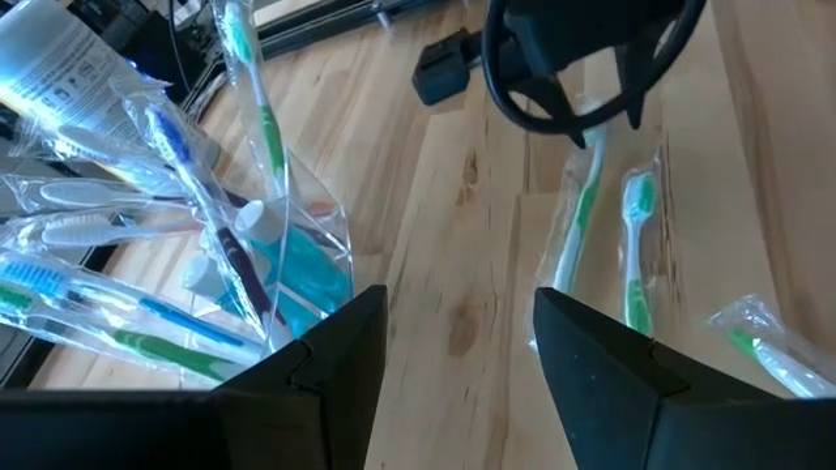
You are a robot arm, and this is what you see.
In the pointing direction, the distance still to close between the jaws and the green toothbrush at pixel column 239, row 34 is 0.157 m.
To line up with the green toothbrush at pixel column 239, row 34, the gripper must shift left.
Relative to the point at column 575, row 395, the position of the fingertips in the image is higher.
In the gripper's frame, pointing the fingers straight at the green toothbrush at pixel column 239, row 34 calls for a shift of 0.110 m left and 0.082 m up.
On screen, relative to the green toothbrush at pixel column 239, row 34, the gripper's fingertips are lower.
